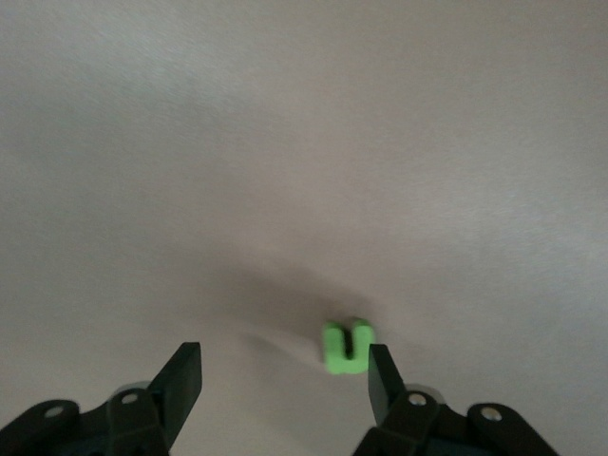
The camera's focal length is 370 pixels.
(1) The small green letter at pixel x=349, y=365 closer than 9 centimeters to the lens?
Options: No | Yes
Solution: No
(2) Point x=254, y=385 closer than 13 centimeters to the lens?
Options: Yes | No
Solution: No
(3) Point x=394, y=339 closer than 8 centimeters to the lens?
Options: Yes | No
Solution: No
(4) Point x=396, y=29 closer than 8 centimeters to the lens?
Options: Yes | No
Solution: No
